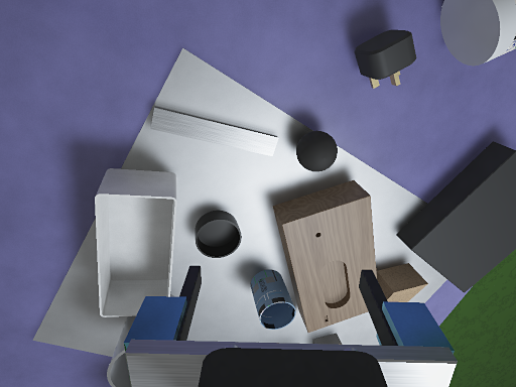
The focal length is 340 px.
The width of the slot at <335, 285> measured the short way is 32 millimeters.
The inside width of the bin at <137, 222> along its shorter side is 60 millimeters.
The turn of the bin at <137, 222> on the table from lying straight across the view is 80°.
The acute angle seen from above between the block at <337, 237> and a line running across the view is 77°.
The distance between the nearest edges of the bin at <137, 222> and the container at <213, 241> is 22 millimeters.
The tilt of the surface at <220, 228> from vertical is 90°.
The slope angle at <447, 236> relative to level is 0°.
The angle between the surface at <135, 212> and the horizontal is 0°.
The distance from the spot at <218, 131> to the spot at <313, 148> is 89 millimeters.
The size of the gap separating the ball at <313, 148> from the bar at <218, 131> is 19 millimeters.
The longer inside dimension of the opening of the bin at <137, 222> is 129 millimeters.
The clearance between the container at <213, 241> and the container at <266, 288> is 59 millimeters.
